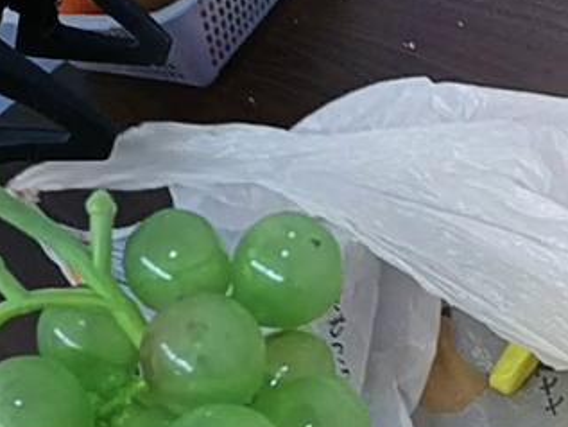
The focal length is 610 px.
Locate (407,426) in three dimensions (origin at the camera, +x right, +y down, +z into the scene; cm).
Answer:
(6.0, 10.0, 27.2)

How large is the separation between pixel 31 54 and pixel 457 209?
0.657 feet

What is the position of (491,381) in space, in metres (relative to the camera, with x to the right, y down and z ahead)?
(0.105, 0.083, 0.286)

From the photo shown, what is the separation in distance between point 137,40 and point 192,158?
2.42 inches

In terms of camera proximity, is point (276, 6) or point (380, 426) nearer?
point (380, 426)

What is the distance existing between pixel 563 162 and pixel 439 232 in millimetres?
56

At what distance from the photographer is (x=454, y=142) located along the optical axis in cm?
20.7

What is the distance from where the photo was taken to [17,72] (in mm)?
177

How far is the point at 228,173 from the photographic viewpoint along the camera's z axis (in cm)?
23.3

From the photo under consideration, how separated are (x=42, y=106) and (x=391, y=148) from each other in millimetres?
120

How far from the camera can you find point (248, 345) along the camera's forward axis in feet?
0.294

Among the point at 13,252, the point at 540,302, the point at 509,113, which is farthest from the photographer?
the point at 13,252

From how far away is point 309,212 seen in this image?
0.215m

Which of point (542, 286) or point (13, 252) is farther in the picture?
point (13, 252)

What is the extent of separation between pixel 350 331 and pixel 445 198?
0.088 metres

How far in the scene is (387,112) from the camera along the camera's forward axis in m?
0.245

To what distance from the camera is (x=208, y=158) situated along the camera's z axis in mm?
236

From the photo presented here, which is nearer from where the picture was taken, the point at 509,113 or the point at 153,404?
the point at 153,404

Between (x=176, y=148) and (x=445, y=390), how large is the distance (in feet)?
0.602

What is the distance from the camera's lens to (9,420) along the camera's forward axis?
0.265 feet

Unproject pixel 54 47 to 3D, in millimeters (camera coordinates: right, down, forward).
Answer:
(-104, -76, 257)

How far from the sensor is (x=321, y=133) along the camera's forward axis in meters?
0.231

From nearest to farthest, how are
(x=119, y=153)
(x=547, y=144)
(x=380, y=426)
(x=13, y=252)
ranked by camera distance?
1. (x=547, y=144)
2. (x=119, y=153)
3. (x=380, y=426)
4. (x=13, y=252)
